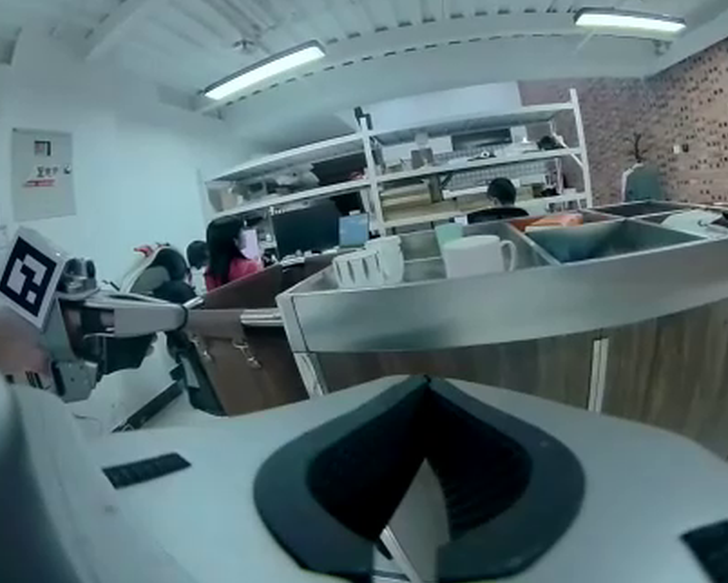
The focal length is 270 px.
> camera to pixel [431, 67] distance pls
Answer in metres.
2.2
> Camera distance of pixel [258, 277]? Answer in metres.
0.7
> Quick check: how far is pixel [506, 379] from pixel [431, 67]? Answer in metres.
3.1
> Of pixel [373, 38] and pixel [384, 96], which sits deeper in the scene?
pixel [384, 96]
